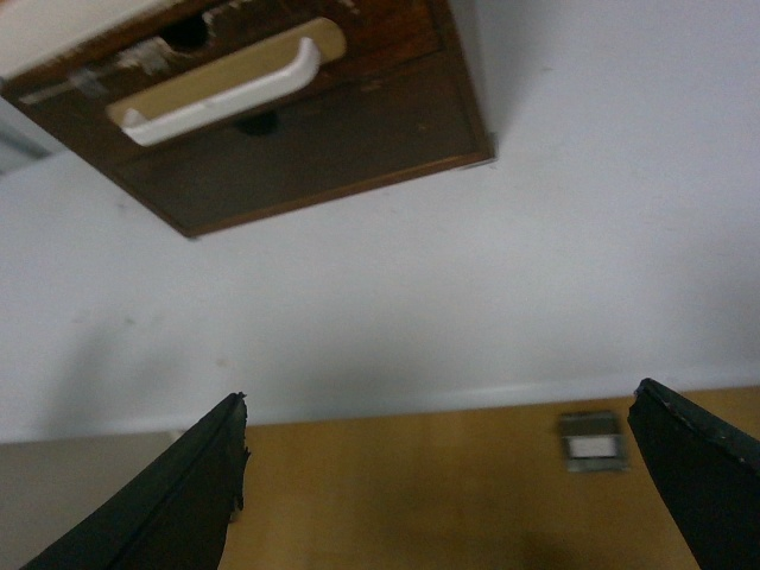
From the fingertips, how far forward (along the gripper axis) is the handle at column 263, row 89, in centimetres?
Projected onto the approach axis, the distance from the fingertips to the handle at column 263, row 89 comes to 26.2 centimetres.
Is the handle at column 263, row 89 to the gripper's left or to its right?
Relative to the end effector, the handle at column 263, row 89 falls on the left.
In image space from the wrist cam, does the gripper go up or down toward the handle at column 263, row 89?
To point right at the handle at column 263, row 89, the image-frame shift for the gripper is up.
